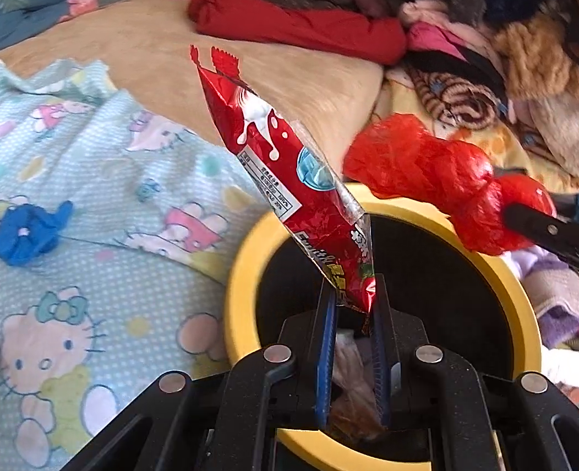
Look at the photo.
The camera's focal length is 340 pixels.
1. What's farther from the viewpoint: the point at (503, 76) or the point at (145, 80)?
The point at (503, 76)
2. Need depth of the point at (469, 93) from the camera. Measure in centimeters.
63.5 centimetres
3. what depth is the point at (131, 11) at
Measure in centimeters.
71.4 centimetres
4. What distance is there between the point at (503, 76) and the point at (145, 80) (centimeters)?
75.9 centimetres
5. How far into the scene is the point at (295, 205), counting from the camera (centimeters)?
10.9 centimetres
